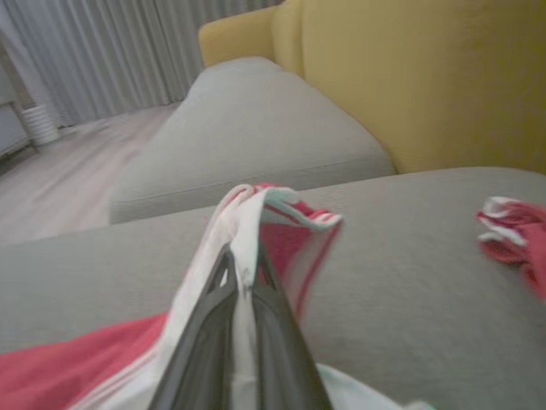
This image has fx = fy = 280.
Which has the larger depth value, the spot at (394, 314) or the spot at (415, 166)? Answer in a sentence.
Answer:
The spot at (415, 166) lies farther out.
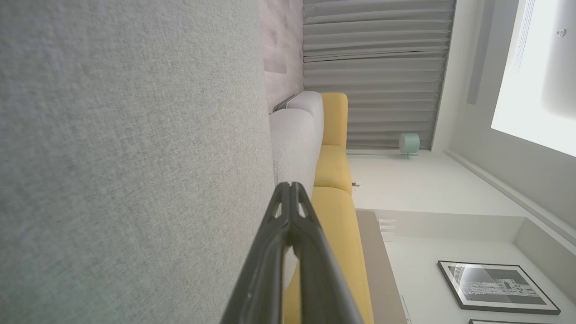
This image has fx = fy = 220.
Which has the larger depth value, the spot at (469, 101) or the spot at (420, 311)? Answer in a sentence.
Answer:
The spot at (469, 101) lies farther out.
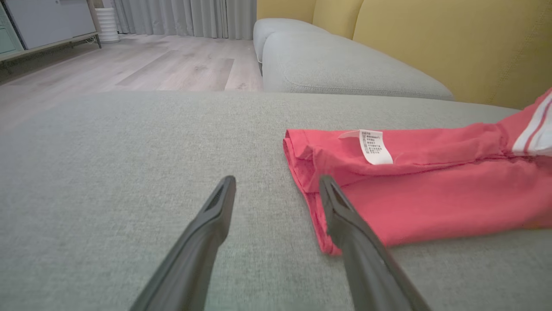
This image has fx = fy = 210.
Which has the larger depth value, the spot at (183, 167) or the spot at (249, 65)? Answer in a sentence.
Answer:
The spot at (249, 65) lies farther out.
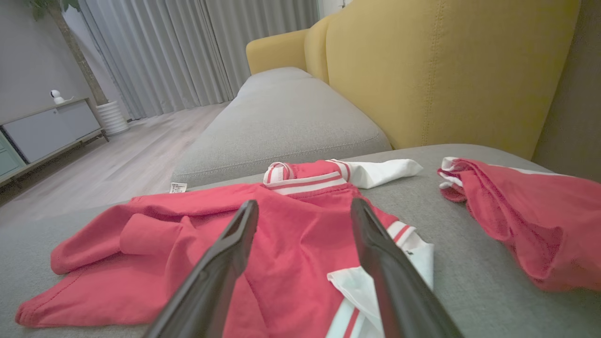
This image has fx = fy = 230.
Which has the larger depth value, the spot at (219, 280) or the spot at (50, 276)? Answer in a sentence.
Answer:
The spot at (50, 276) lies farther out.
